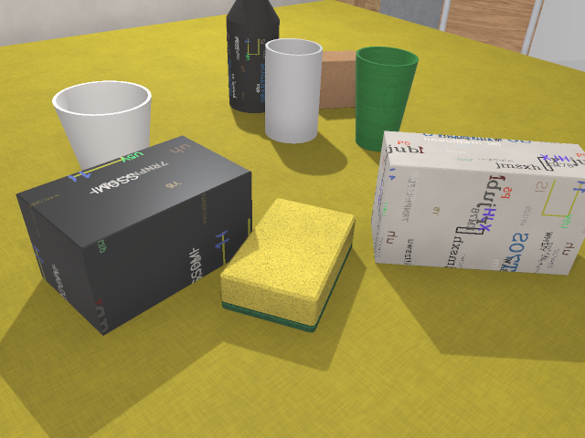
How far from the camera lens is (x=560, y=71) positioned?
0.903 m

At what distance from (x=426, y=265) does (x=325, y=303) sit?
0.342 ft

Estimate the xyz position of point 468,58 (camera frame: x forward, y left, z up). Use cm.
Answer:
(94.0, -32.9, 29.9)

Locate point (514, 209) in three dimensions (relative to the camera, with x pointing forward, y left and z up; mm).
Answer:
(398, -176, 8)

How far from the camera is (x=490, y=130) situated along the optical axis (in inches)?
26.63

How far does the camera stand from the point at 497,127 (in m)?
0.687

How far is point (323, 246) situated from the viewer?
401mm

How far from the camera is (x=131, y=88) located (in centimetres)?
53.5

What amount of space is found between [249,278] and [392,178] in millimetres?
132

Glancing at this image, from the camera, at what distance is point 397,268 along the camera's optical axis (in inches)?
17.09

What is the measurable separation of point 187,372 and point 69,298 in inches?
4.44

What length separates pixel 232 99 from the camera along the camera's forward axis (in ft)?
2.281

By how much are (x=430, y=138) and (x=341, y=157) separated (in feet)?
0.595

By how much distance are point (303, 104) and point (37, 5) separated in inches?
22.15

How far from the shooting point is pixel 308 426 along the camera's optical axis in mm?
310

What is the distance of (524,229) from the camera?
0.408 meters

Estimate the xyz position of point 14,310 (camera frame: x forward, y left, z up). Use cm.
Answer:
(38.4, 20.0, -6.6)

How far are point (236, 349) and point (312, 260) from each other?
85mm
